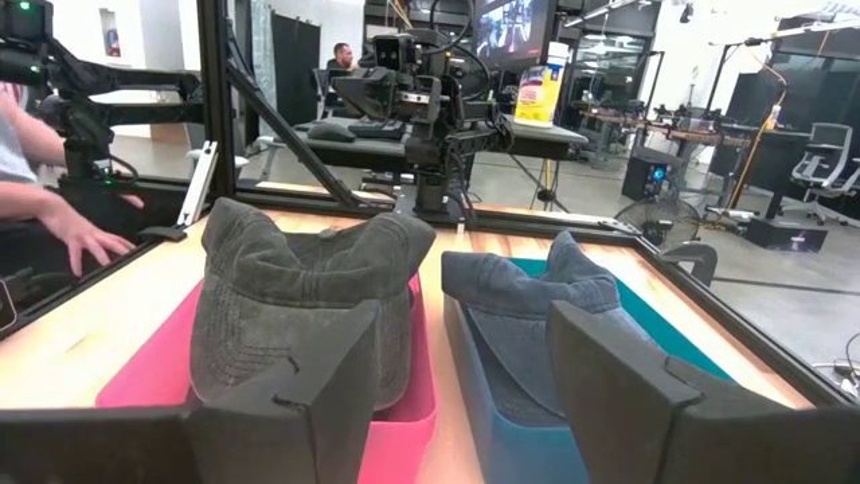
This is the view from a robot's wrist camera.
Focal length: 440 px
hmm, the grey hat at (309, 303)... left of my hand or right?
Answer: left
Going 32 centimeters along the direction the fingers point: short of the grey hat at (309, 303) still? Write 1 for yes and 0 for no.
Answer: 0
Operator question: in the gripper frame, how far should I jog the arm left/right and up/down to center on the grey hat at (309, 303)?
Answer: left 8.5 centimeters, down 7.3 centimeters
